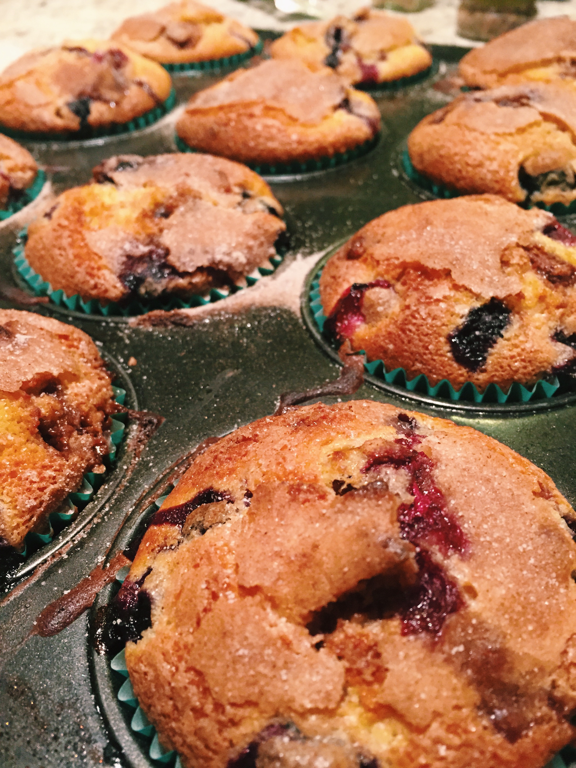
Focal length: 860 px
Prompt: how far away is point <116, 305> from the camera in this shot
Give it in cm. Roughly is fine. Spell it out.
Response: Twenty-three centimetres

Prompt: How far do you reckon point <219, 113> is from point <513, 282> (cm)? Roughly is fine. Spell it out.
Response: Twelve centimetres

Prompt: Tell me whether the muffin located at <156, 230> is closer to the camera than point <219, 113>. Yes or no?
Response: Yes

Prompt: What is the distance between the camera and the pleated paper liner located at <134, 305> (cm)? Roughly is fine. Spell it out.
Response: Twenty-three centimetres

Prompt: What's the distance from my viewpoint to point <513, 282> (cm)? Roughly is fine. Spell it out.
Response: Twenty-one centimetres

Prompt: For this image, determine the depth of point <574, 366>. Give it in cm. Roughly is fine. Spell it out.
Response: Twenty-one centimetres

